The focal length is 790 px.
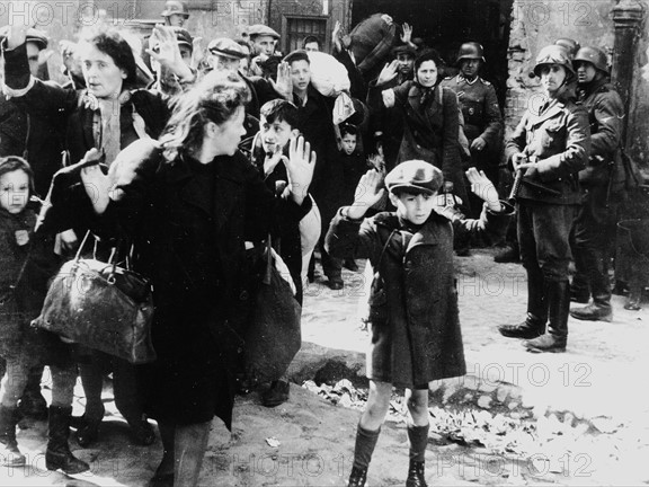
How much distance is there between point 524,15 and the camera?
29.5 feet

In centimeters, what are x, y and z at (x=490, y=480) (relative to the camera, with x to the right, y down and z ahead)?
(96, 137, 453)

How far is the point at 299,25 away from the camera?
31.6ft

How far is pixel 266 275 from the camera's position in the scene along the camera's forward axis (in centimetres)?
379

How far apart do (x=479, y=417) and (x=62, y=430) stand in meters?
2.74

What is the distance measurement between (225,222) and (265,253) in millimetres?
286

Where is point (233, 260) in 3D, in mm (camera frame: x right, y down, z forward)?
(-425, 82, 3680)

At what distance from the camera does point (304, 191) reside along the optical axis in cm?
378

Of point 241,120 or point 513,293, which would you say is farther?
point 513,293

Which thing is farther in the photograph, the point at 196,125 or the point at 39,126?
the point at 39,126

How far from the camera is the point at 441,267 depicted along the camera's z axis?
3937 mm

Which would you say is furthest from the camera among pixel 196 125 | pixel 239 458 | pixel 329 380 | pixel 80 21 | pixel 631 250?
pixel 80 21

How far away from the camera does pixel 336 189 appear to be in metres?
7.24

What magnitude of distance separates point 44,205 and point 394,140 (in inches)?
183

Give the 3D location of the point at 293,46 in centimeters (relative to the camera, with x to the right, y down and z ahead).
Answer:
(-38, -241, 962)

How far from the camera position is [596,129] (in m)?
6.92

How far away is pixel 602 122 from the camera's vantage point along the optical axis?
6.80 meters

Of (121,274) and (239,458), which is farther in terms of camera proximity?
(239,458)

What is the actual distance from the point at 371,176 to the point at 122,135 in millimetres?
1472

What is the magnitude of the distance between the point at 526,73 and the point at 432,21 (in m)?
4.88

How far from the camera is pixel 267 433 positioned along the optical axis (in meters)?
4.77

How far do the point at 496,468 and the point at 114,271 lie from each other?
2.58 meters

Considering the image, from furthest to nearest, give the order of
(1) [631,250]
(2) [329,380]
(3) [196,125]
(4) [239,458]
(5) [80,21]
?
(5) [80,21], (1) [631,250], (2) [329,380], (4) [239,458], (3) [196,125]
